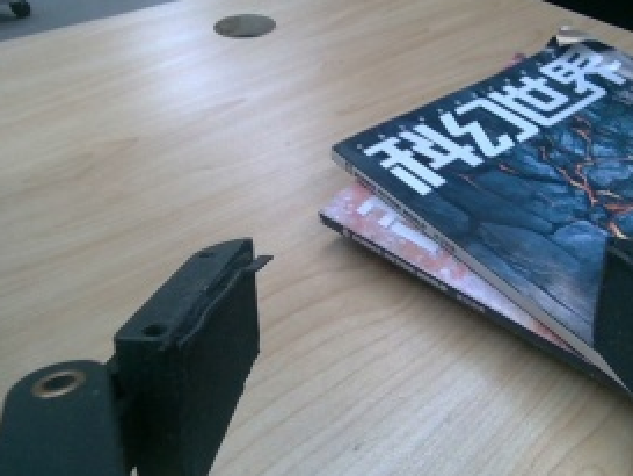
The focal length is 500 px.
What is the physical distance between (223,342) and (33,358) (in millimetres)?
148

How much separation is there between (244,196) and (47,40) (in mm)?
252

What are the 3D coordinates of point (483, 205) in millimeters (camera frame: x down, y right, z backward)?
(-14, 70, -203)

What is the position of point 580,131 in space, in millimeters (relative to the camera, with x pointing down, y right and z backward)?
(-54, 133, -240)

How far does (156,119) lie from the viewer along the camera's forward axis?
0.316m

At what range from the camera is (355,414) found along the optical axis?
0.567ft

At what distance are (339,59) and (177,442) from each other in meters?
0.341

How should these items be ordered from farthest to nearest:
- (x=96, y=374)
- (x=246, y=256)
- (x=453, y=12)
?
1. (x=453, y=12)
2. (x=246, y=256)
3. (x=96, y=374)

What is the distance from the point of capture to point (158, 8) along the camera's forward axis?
0.446m

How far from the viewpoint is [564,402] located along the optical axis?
0.170 m

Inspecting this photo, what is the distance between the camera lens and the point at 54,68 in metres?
0.367

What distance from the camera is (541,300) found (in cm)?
16.7

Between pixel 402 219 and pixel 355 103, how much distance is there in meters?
0.140

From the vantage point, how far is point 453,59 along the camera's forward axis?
0.366m

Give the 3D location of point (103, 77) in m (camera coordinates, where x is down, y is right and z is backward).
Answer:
(-0.108, -0.143, -0.357)

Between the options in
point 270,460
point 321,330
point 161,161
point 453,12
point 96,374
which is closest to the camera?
point 96,374

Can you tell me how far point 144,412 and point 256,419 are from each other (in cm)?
11.1

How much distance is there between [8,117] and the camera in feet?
1.061

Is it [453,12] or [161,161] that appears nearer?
[161,161]

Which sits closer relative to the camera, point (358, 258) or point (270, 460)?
point (270, 460)

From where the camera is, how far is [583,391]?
0.173 meters

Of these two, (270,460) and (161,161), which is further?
(161,161)

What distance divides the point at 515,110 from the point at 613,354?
195 mm
